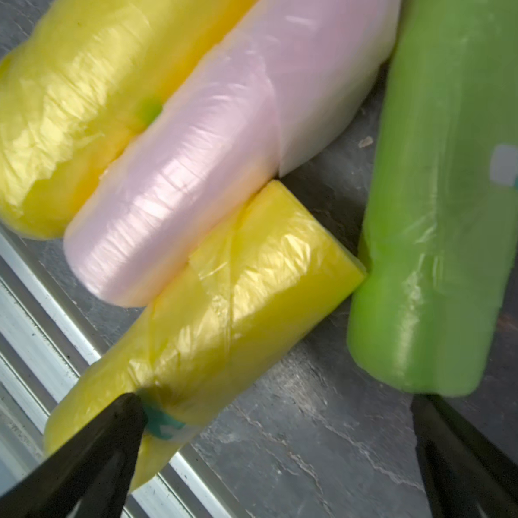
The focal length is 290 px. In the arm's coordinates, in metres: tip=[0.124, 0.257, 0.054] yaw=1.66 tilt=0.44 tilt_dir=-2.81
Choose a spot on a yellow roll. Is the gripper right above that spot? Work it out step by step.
Yellow roll: pixel (267, 276)
Going straight down, the gripper lands at: (287, 356)
Error right in the picture ≈ -0.003 m
Error up in the picture ≈ 0.042 m
Picture right, in the arm's axes = (cos(yaw), sin(yaw)) = (cos(1.66), sin(1.66)) = (-0.089, 0.996)
Picture up, in the arm's axes = (-sin(yaw), cos(yaw)) = (-0.996, -0.089)
Move = error right × picture right + error up × picture up = -0.003 × (-0.089, 0.996) + 0.042 × (-0.996, -0.089) = (-0.042, -0.007) m
Goal = tip + move = (0.124, 0.257) + (-0.042, -0.007) = (0.082, 0.250) m
Distance to move = √((-0.042)² + (-0.007)²) = 0.043 m
Lined up (within 0.02 m)? 0.043 ≥ 0.02, so no
